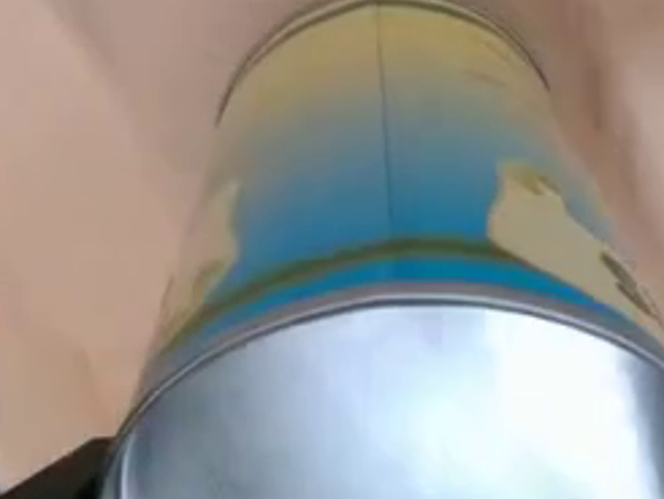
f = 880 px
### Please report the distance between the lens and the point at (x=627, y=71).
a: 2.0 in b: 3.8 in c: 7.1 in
c

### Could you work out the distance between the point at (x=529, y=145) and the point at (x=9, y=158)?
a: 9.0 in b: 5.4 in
b

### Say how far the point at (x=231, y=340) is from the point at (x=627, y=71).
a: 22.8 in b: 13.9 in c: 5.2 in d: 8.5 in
c

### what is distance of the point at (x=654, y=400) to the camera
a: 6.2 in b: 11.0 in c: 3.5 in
c

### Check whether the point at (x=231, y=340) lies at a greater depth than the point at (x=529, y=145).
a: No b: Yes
a

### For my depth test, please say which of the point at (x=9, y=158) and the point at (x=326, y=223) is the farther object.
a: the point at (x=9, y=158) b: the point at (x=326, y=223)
a

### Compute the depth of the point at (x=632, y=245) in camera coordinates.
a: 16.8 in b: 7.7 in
b

